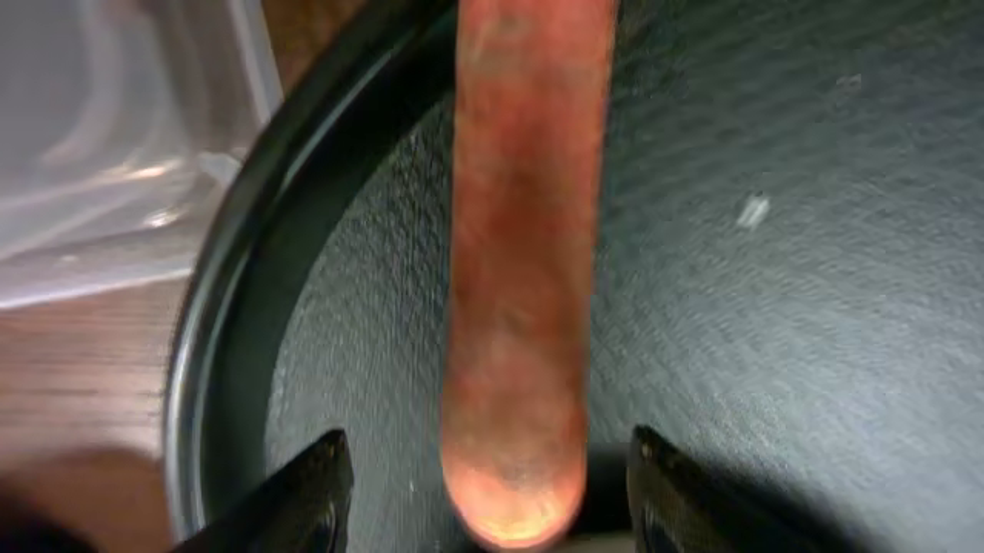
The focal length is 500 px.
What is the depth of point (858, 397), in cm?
10.9
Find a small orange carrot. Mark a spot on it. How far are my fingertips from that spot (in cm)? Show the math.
Where the fingertips would meet: at (488, 454), depth ≈ 9.5 cm
Small orange carrot: at (523, 231), depth ≈ 7.1 cm
Ahead = object depth − fingertip depth = 7.1 − 9.5 = -2.4 cm
Right of the fingertips ≈ 0.5 cm
Down from the fingertips ≈ -4.0 cm
Distance = √(ahead² + right² + down²) = √((-2.4)² + 0.5² + (-4.0)²) = 4.7 cm
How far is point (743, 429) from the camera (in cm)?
11.6
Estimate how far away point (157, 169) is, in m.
0.106
